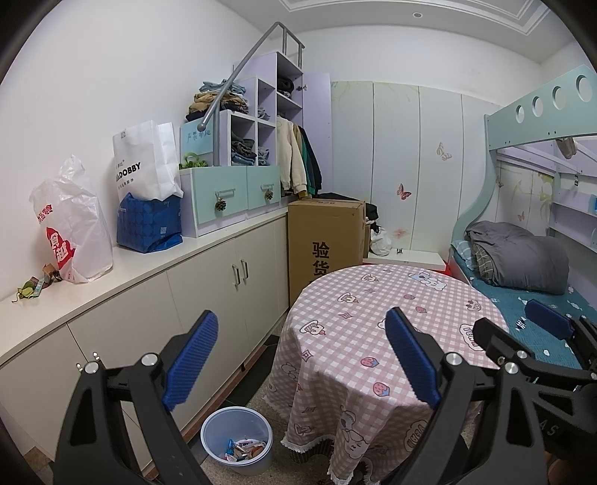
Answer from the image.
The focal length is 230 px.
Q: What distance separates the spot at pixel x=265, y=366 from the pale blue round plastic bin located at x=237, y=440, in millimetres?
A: ~522 millimetres
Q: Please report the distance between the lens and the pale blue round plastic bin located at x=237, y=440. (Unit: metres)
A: 0.695 metres, roughly.
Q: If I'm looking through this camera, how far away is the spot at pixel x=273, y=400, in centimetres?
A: Estimated at 63.5 centimetres.
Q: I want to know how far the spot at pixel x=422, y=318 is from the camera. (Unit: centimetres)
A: 47.3 centimetres or so.
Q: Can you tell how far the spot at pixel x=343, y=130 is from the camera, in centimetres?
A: Looks like 176.8 centimetres.
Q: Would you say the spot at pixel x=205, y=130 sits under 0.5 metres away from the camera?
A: no
